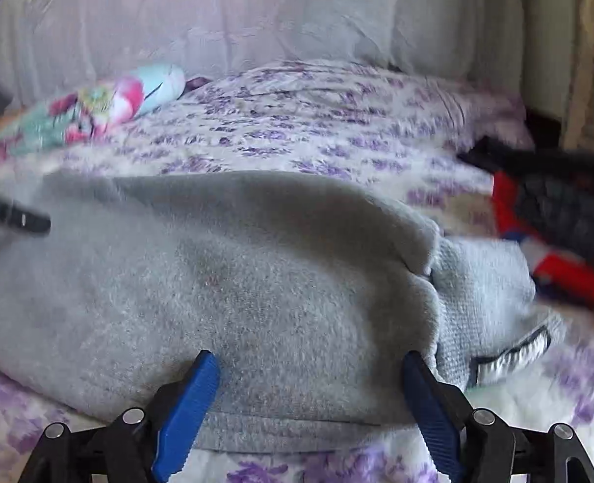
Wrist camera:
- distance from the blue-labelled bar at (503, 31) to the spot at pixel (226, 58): not found
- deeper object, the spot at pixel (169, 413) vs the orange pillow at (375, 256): not in frame
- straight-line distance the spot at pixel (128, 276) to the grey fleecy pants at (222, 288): 0.057 metres
